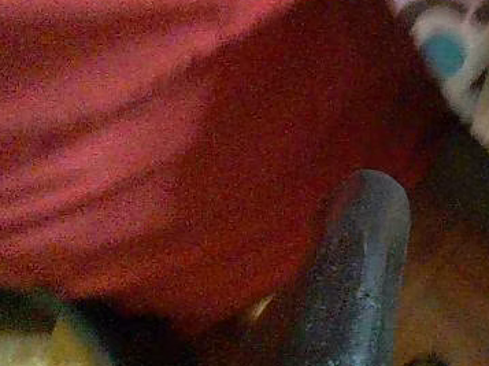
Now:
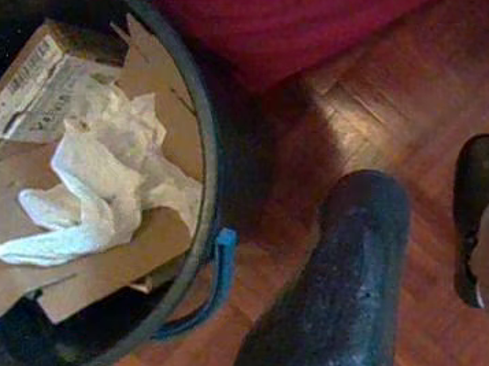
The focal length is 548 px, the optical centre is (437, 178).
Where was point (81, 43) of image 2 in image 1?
[8, 320]
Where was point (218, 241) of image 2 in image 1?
out of view
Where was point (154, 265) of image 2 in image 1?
out of view
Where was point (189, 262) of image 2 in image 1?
out of view
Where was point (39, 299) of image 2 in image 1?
out of view
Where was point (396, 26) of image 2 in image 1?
hidden
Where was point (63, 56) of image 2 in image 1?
out of view
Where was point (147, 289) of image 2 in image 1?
out of view
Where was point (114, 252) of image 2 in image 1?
out of view
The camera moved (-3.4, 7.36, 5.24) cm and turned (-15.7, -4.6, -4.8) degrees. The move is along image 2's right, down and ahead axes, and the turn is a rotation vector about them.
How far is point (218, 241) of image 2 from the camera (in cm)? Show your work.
Match in image 1: out of view, so can't triangulate
Depth ≈ 36.0 cm
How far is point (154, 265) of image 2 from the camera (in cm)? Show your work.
Match in image 1: out of view, so can't triangulate
Depth ≈ 48.3 cm
